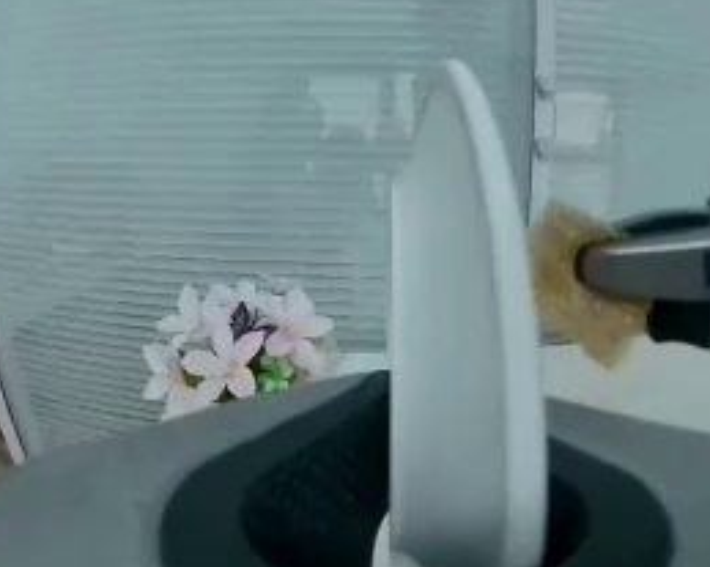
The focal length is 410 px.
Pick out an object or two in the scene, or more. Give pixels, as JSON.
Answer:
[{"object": "plate", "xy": [461, 308]}]

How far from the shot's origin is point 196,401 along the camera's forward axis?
330mm

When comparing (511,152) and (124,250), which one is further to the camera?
(124,250)

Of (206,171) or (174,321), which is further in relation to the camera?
(206,171)

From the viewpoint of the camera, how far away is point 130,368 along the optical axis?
0.772 m

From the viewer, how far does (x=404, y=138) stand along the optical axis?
0.596 m

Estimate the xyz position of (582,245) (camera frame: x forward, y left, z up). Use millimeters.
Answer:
(198, -118, 16)

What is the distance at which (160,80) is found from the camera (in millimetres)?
587

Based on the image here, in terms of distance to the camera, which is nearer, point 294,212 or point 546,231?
point 546,231

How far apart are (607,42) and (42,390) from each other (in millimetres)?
1286

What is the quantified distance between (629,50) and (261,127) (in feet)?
2.045

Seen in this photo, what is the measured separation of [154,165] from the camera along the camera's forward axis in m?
0.636

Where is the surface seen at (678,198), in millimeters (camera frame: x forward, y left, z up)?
(608, -581, 124)

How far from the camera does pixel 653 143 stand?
574mm

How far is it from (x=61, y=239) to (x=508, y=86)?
0.825 metres

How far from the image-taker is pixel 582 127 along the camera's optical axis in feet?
1.875

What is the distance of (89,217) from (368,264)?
498mm

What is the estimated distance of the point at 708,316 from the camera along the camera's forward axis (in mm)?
203
